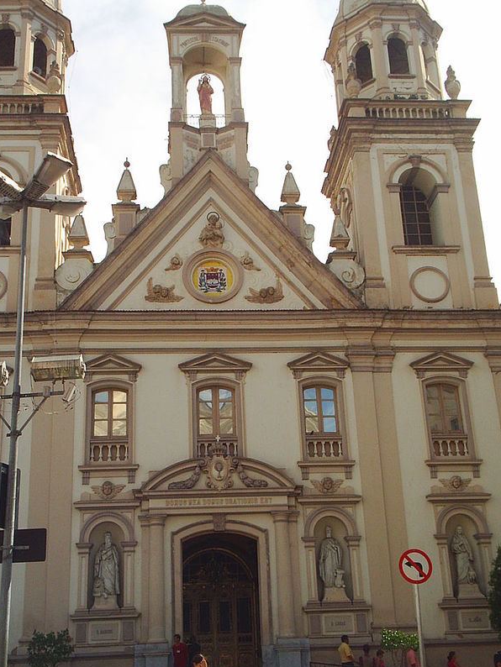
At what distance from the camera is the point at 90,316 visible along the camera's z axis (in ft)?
85.9

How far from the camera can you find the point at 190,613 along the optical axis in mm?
25459

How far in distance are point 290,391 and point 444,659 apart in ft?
28.3

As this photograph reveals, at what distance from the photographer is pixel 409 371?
2710 cm

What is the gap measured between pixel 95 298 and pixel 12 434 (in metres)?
12.8

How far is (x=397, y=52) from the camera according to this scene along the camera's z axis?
108ft

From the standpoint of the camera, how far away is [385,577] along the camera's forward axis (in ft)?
80.3

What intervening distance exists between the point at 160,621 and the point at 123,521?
9.55 feet

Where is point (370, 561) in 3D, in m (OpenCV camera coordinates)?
(3.38, 6.44, 24.63)

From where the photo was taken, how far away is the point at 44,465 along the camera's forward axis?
24.8m

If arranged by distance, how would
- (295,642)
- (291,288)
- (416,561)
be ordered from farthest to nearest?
(291,288) → (295,642) → (416,561)

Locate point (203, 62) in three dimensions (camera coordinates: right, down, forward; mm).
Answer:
(-1818, -10361, 33303)

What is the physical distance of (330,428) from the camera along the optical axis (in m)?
26.2

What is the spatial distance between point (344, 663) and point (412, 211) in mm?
15422

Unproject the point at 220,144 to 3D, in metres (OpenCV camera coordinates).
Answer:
(-1.05, -6.61, 30.51)

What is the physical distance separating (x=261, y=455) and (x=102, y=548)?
5248 mm

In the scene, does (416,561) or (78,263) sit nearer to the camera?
(416,561)

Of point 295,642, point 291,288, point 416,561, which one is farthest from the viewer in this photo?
point 291,288

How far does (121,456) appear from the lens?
25.1 meters

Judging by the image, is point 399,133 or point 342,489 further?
point 399,133

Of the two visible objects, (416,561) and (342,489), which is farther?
(342,489)

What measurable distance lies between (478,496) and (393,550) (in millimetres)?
3074

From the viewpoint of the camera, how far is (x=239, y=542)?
86.5 ft
